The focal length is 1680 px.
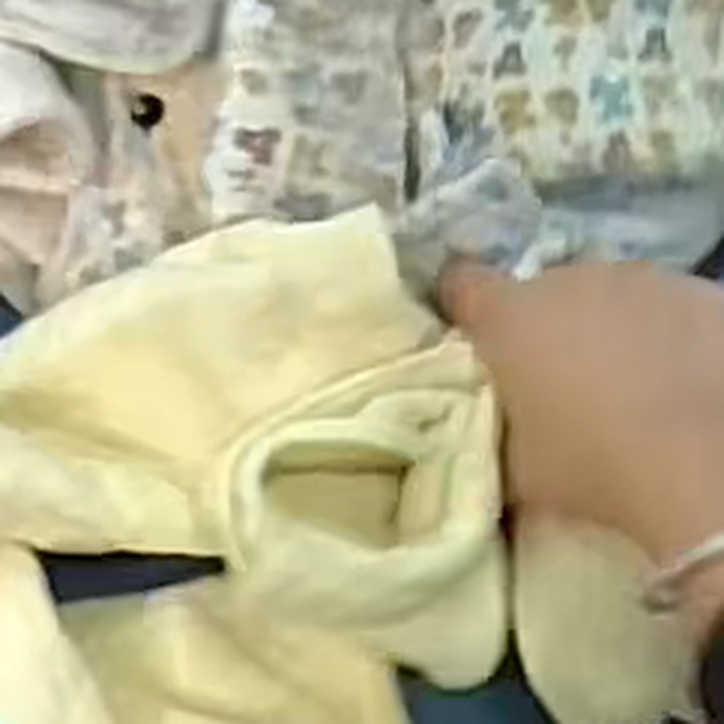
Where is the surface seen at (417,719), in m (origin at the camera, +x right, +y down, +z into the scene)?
(0.017, 0.113, 0.529)

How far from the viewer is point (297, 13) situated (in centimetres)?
53.6

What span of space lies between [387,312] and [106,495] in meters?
0.103

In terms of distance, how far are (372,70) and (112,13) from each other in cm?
9.3

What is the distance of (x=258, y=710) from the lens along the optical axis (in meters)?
0.519

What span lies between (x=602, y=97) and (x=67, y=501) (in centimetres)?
21.8

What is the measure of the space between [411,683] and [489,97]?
197 mm

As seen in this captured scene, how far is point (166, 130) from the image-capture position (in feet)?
1.954

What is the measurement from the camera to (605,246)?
55.7 centimetres

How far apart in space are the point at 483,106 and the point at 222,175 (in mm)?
98

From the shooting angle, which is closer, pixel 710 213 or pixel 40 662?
pixel 40 662

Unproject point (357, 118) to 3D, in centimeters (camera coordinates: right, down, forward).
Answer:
(-0.2, -8.1, 55.8)

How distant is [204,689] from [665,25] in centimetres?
26.3

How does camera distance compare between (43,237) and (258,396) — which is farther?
(43,237)

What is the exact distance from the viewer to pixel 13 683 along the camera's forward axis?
480 millimetres

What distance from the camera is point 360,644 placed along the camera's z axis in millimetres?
540

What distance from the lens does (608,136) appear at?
0.551m

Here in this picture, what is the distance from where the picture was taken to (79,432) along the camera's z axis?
548 mm

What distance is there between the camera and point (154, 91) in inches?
23.12

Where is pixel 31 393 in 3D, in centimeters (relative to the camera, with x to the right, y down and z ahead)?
(-10.8, 1.0, 54.2)

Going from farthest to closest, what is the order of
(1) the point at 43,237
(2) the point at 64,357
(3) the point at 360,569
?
(1) the point at 43,237, (2) the point at 64,357, (3) the point at 360,569

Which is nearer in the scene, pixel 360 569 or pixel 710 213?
pixel 360 569

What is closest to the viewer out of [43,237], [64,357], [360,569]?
[360,569]
